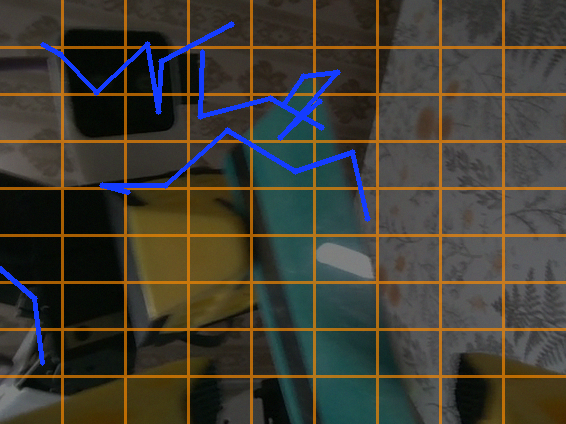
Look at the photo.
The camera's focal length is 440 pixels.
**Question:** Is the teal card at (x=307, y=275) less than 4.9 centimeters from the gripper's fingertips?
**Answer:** yep

